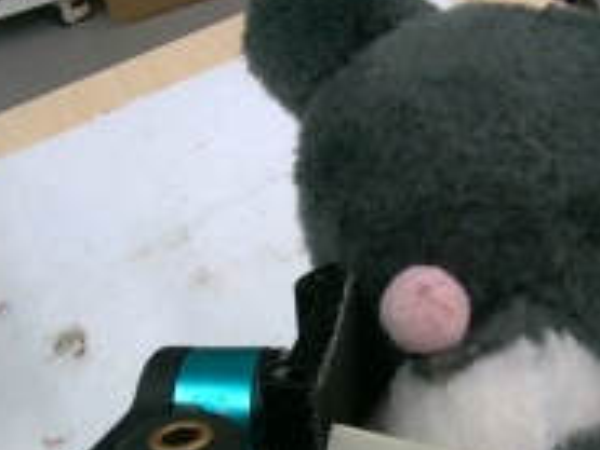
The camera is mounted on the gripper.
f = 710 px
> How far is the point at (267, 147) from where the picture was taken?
0.46 m.
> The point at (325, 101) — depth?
0.08 m.
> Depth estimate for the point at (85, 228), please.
0.44 m.
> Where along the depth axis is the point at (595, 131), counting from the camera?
0.07 m.
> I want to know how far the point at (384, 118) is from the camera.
0.07 m.
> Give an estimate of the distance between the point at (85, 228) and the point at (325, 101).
0.38 m.
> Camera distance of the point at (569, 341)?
0.07 m.
